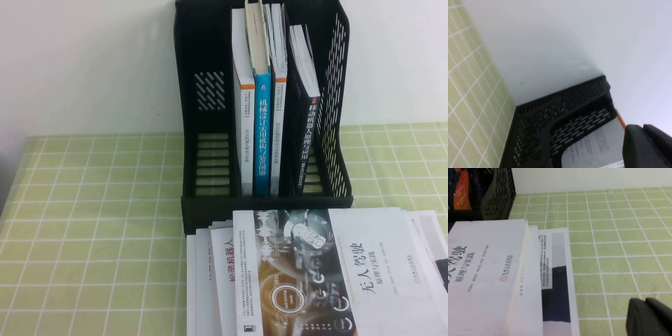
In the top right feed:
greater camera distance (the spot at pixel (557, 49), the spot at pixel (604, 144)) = the spot at pixel (557, 49)
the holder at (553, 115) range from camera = 0.511 metres
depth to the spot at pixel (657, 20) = 0.550 metres
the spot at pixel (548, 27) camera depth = 0.540 metres
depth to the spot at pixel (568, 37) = 0.553 metres
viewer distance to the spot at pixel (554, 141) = 0.557 metres
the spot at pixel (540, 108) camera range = 0.567 metres
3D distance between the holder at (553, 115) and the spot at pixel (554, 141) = 0.086 metres
